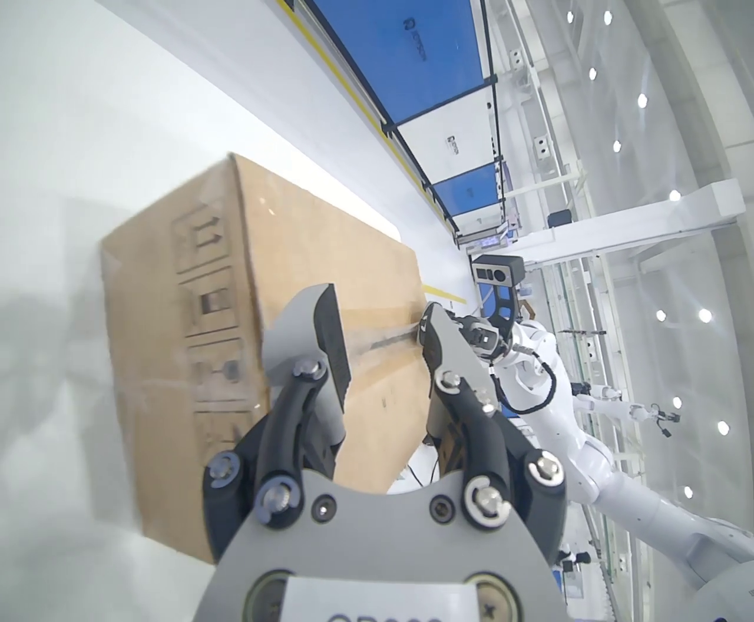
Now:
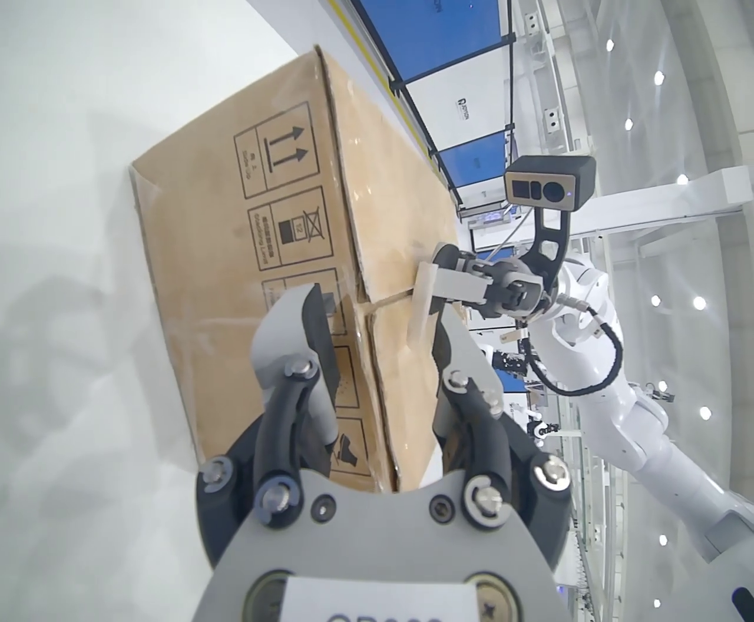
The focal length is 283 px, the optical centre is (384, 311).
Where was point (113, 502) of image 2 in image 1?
[115, 546]
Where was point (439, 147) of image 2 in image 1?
[433, 181]
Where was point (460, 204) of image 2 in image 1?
[457, 231]
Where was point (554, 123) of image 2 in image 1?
[544, 150]
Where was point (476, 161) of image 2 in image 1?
[469, 191]
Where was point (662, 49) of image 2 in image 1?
[644, 74]
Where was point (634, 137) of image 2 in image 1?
[623, 158]
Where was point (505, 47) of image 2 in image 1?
[488, 87]
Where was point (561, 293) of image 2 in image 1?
[515, 343]
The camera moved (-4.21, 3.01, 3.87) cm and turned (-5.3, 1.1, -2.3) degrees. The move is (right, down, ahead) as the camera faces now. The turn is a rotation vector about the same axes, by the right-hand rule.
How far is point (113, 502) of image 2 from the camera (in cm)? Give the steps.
Same point in image 1: (115, 546)
Lens distortion: too large to triangulate
Depth ≈ 15.9 cm
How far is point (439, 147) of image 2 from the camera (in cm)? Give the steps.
Same point in image 1: (433, 181)
Lens distortion: small
With the camera's turn undone = (433, 181) rotated by (5.3, -1.1, 2.3) degrees = (436, 150)
Shift in x = 436 − 439 = -3 px, too small to triangulate
Depth ≈ 374.1 cm
